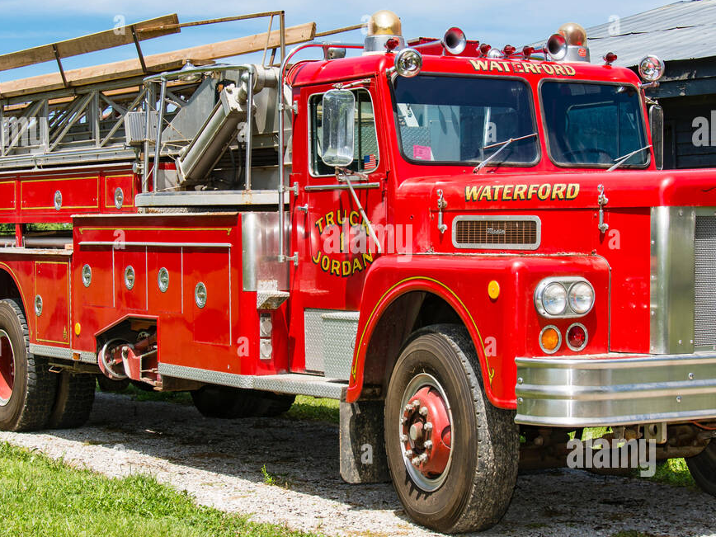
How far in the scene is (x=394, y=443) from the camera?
747cm

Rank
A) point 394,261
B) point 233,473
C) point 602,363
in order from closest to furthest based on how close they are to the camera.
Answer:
point 602,363 → point 394,261 → point 233,473

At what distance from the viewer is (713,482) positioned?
837cm

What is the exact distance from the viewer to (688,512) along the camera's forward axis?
26.0 ft

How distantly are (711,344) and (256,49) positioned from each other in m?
4.55

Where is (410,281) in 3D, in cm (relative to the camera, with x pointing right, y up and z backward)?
(31, -8, -728)

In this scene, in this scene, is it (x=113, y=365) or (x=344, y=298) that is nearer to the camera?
(x=344, y=298)

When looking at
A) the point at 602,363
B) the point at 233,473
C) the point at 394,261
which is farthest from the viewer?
the point at 233,473

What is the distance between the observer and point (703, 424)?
7.17 metres

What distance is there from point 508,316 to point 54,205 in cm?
613

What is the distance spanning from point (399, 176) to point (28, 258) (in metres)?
5.07

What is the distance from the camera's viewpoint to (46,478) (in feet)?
28.8

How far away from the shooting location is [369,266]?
8016mm

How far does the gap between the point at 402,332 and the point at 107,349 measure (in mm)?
3580

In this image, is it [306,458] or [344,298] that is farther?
[306,458]

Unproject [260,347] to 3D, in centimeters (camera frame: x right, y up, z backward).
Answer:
(-68, -55, -856)

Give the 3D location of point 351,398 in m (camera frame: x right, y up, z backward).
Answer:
(-0.04, -0.82, -7.77)

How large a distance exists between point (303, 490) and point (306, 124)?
2.59 m

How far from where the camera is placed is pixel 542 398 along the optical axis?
630 cm

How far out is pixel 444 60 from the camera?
7.96 meters

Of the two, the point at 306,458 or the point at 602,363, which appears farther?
the point at 306,458

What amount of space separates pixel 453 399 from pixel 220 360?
7.92ft

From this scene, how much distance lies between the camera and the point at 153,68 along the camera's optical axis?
407 inches
